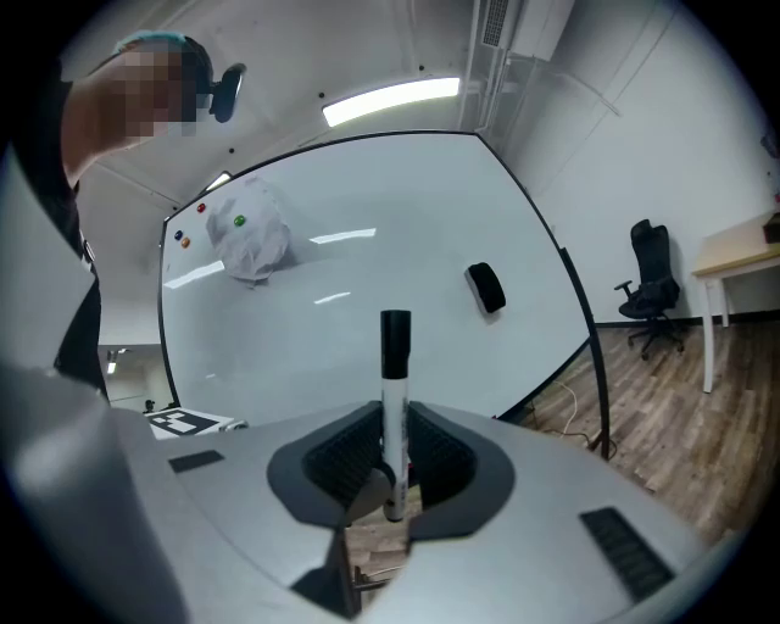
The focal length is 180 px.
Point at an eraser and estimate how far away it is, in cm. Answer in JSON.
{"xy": [488, 287], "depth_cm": 37.7}
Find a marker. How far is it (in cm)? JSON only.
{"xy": [394, 391], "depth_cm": 10.6}
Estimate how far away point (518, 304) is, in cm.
42.0
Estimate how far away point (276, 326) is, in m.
0.34
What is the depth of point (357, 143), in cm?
45.4
